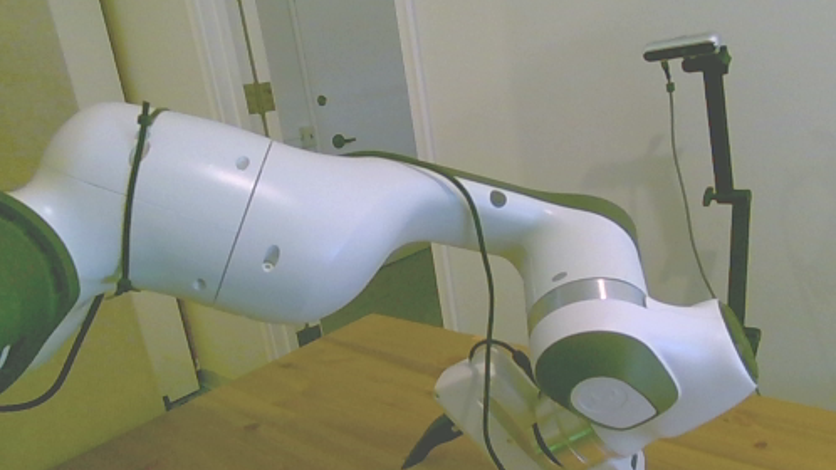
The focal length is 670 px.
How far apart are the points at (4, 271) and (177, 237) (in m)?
0.077
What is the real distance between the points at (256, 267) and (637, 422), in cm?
28.9
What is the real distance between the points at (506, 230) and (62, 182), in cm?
29.8
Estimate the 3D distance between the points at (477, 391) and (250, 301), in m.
0.261
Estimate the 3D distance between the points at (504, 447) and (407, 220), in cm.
26.0
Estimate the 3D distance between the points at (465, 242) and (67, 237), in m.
0.274
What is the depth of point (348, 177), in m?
0.405
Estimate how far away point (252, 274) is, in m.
0.367
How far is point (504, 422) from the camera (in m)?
0.590
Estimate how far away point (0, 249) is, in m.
0.302
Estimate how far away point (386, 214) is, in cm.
41.4
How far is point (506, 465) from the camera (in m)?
0.607
